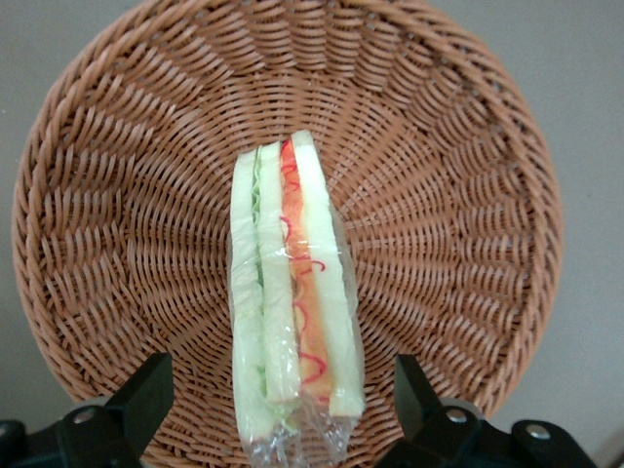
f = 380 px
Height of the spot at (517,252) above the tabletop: 51mm
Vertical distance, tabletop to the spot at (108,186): 22mm
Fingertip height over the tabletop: 100mm
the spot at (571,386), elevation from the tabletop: 0mm
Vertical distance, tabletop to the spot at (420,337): 16mm
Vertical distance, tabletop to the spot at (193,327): 16mm
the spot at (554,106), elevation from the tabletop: 0mm
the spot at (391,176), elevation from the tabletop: 18mm
